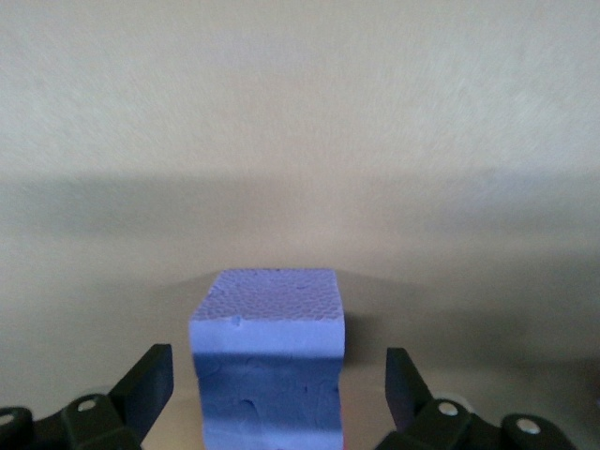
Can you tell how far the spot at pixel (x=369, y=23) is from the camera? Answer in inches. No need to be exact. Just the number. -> 6
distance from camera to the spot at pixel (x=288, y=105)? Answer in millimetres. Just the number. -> 172
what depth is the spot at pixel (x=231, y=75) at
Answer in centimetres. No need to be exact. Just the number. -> 17
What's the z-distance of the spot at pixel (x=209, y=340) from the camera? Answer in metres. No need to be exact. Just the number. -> 0.13
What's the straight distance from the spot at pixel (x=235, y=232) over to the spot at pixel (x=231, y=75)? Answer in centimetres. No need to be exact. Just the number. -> 8
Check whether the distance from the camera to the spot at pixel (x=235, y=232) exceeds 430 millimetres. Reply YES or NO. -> NO
